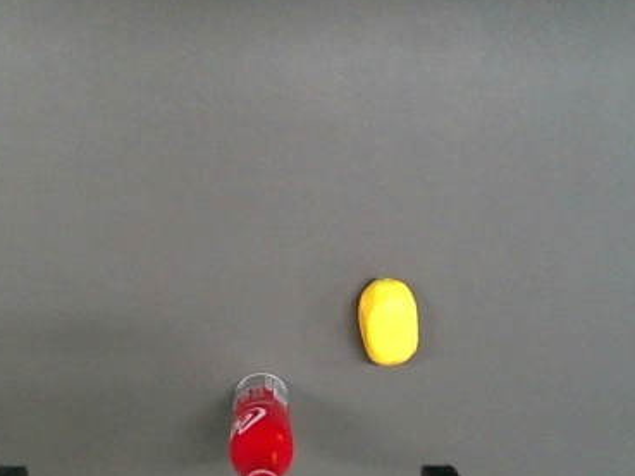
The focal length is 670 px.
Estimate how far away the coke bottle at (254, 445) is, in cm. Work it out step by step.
Actual size ≈ 5.0 cm
Edges: (229, 445), (293, 445)
Size in the image = 293 - 229 = 64 px
Depth = focal length * actual size / size in the image = 670 * 5.0 / 64 = 52.3 cm
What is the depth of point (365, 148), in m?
0.600
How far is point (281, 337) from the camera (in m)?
0.630
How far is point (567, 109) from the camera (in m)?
0.597
